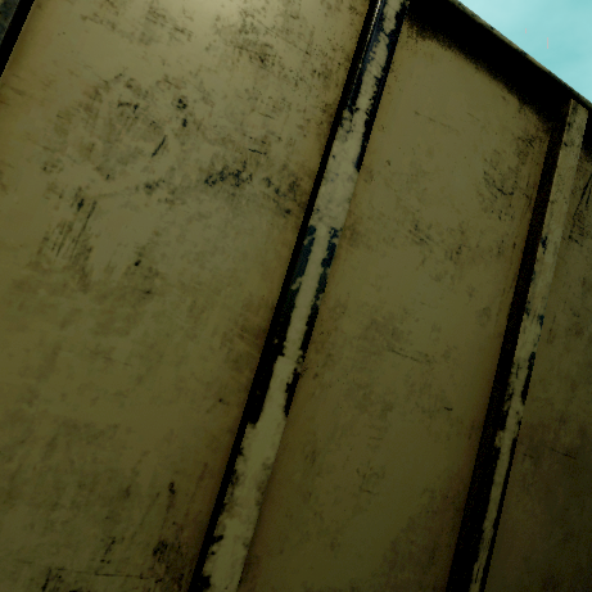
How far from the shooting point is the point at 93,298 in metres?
1.30

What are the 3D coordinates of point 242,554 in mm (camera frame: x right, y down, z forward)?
(-180, 864, 1433)

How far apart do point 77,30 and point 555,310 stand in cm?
236

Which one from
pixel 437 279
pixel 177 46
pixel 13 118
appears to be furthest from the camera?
pixel 437 279

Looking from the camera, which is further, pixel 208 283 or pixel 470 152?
pixel 470 152

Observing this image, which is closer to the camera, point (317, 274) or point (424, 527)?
point (317, 274)

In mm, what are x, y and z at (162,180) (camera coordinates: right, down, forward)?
(-445, -388, 1364)

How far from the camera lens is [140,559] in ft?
4.56

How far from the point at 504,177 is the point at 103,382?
1917 mm

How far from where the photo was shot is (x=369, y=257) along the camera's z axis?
5.48 ft

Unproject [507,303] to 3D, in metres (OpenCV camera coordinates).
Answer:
(1.03, 0.03, 1.97)

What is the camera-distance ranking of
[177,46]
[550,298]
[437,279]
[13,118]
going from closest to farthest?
[13,118], [177,46], [437,279], [550,298]

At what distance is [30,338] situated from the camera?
125cm

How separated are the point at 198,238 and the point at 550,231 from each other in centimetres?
166

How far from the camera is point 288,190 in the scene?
1.53 m

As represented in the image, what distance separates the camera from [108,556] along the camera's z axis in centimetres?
135

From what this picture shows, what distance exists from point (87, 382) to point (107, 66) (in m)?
1.00

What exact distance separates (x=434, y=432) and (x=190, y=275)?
4.09 feet

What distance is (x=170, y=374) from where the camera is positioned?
140 cm

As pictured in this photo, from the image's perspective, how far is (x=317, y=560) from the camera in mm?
1631

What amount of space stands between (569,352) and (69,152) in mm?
2424

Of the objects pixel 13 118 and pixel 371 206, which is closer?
pixel 13 118

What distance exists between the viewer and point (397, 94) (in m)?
1.69
